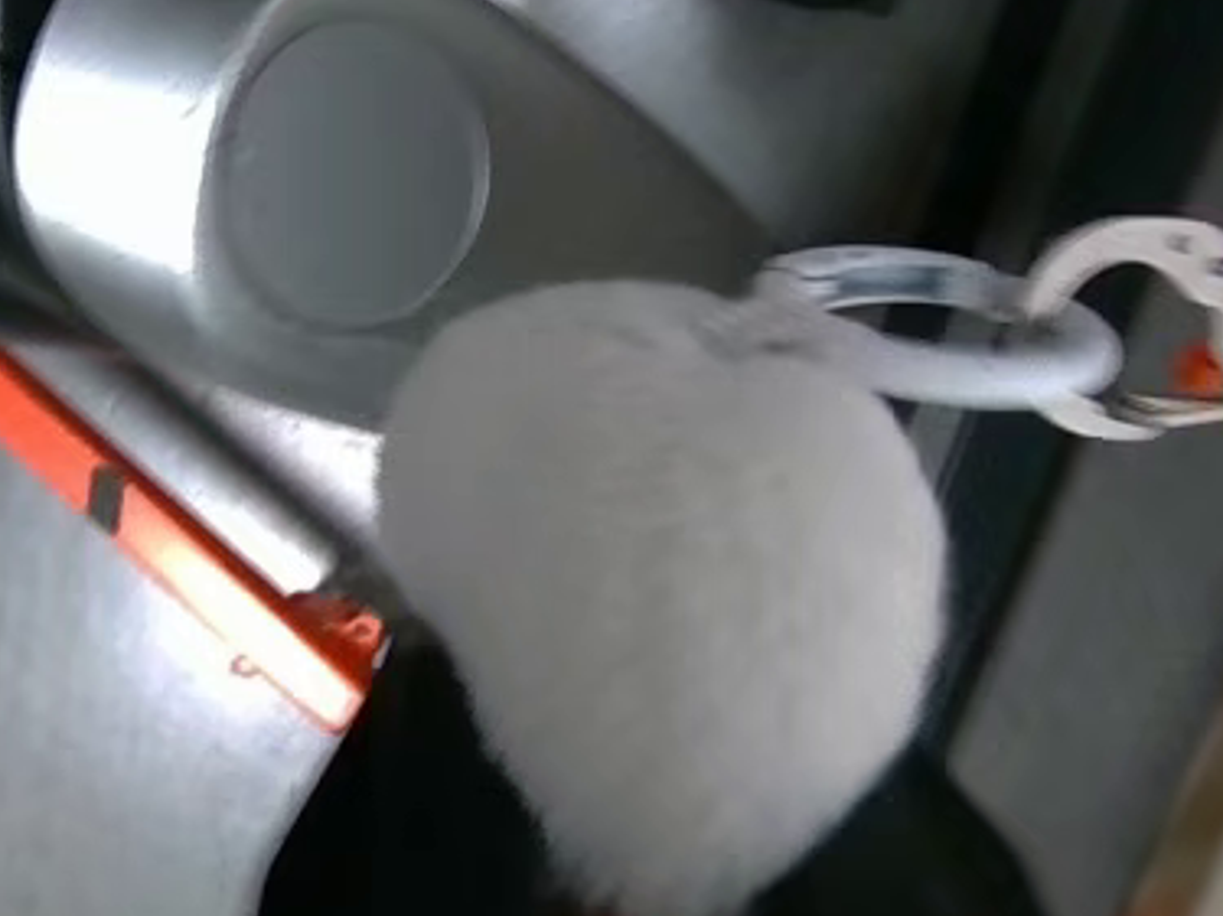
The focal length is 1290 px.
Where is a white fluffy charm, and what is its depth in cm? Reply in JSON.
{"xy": [666, 539], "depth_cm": 6.3}
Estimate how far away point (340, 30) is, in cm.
21.6
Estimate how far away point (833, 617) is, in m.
0.064
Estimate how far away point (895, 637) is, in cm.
6.6
